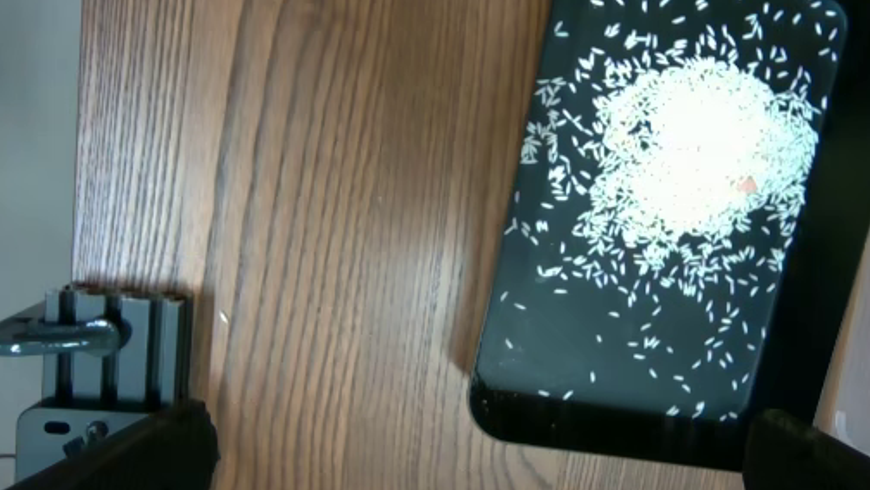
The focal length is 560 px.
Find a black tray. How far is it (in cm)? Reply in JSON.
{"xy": [661, 404], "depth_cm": 32.4}
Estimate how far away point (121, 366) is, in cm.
26.6
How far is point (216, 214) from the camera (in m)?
0.281
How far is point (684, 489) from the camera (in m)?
0.337
